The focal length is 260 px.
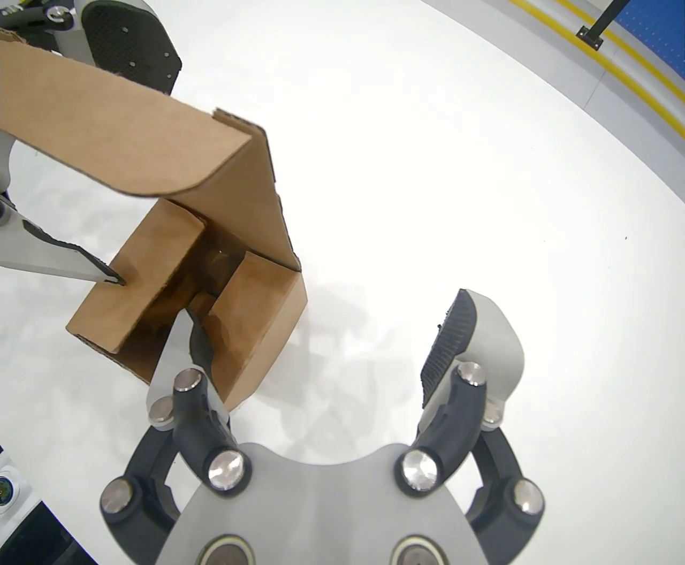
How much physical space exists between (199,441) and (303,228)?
0.175 metres

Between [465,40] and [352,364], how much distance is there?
0.382 meters

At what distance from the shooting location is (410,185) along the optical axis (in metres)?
0.234

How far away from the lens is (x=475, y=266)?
22.2 centimetres

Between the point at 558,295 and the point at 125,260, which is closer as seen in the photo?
the point at 125,260

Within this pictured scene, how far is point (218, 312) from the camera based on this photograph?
0.427ft

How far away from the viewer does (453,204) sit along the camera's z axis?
23.3cm

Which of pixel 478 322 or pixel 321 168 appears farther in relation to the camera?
pixel 321 168

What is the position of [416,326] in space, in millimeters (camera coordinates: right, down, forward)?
(65, 37, 209)

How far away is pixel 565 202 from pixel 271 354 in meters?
0.307

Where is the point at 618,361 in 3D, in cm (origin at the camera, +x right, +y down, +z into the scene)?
(25.3, 7.0, 21.3)

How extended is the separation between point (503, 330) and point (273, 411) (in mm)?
167

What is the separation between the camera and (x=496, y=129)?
0.254 metres

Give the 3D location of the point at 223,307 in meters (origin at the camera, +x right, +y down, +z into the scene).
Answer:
(-0.057, 0.013, 0.130)

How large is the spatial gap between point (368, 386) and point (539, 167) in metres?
0.272

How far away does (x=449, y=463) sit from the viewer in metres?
0.062

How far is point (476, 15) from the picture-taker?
1.179m

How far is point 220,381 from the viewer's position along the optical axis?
0.412 feet

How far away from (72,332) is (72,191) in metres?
0.186

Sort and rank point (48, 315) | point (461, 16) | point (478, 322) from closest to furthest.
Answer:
point (478, 322) < point (48, 315) < point (461, 16)

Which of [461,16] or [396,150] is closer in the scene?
[396,150]

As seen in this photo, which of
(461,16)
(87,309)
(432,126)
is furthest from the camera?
(461,16)

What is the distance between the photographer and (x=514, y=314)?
21.6cm
